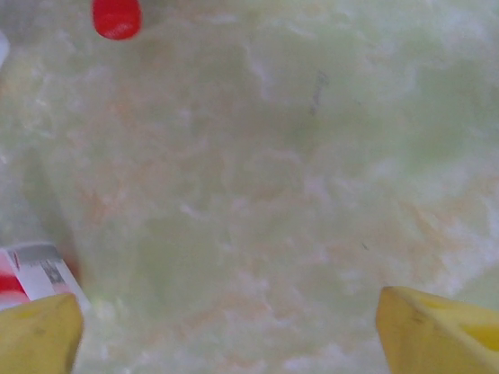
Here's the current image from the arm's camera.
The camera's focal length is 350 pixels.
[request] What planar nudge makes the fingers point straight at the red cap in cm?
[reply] Slide 6.6 cm to the left and 7.3 cm up.
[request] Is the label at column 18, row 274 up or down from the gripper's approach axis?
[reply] In the gripper's own frame, pointing straight at the label at column 18, row 274 requires the gripper to move down.
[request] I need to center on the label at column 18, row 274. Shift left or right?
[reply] For the label at column 18, row 274, it's left.
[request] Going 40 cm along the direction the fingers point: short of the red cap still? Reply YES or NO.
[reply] NO
